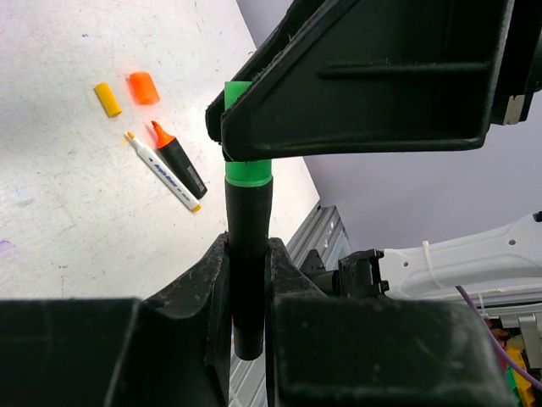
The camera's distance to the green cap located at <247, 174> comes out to 10.5 centimetres.
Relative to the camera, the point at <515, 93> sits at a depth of 10.1 centimetres.
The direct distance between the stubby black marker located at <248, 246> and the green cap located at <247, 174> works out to 2.7 centimetres.
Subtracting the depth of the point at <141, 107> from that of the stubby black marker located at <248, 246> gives -24.4 centimetres.
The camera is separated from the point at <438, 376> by 3.0 centimetres.
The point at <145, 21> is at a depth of 40.3 centimetres.
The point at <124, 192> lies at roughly 31.5 centimetres from the camera.
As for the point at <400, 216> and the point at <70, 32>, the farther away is the point at <400, 216>.
